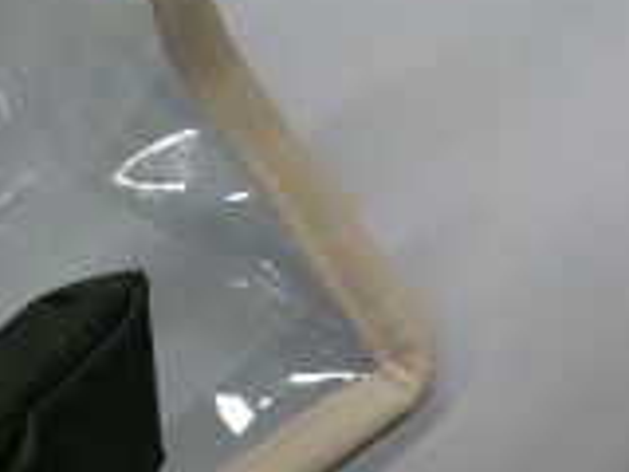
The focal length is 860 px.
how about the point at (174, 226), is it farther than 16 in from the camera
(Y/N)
N
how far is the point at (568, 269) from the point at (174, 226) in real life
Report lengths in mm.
About 86 mm
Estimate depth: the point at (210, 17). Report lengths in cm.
About 14.1 cm
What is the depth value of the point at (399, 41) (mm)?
About 213 mm
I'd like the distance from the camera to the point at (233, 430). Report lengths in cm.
About 15.4 cm
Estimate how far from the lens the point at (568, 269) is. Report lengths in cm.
About 15.5 cm
